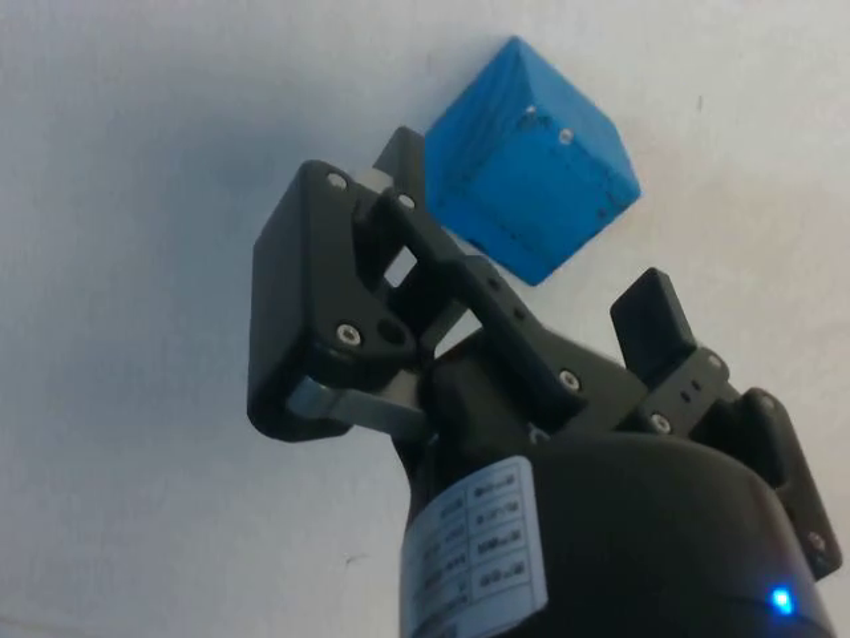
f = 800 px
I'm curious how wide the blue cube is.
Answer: around 6.8 cm
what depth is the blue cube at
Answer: around 24.6 cm
